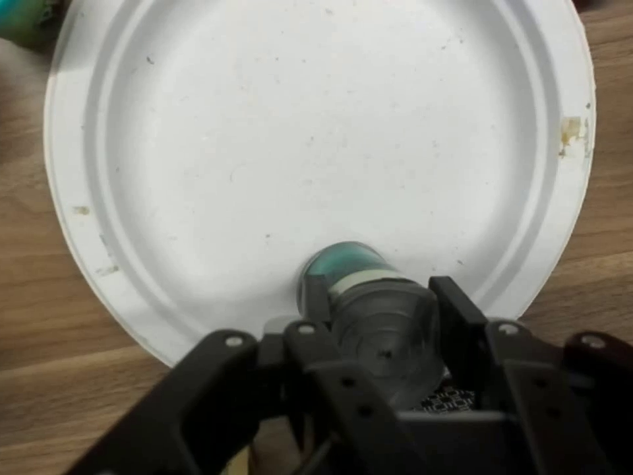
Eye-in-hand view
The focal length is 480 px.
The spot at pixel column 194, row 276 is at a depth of 209 mm.
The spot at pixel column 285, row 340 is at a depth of 123 mm.
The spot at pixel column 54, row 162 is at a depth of 183 mm.
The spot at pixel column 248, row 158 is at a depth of 207 mm.
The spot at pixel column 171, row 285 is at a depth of 199 mm.
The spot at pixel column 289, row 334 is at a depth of 125 mm.
